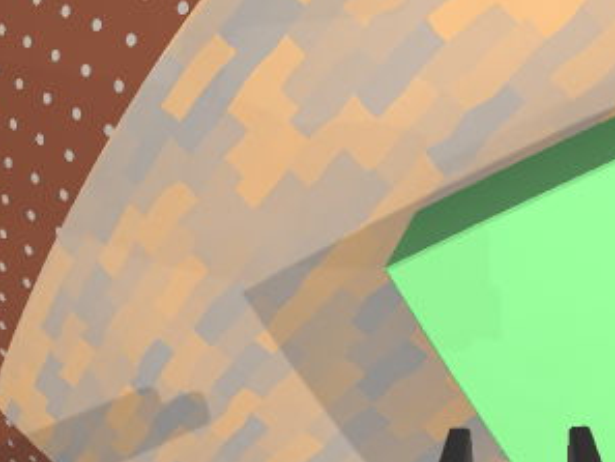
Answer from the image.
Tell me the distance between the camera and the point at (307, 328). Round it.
0.20 meters.
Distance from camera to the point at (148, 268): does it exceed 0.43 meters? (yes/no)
No.
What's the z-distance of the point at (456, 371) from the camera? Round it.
0.14 meters.
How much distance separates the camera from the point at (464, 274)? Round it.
0.13 meters.
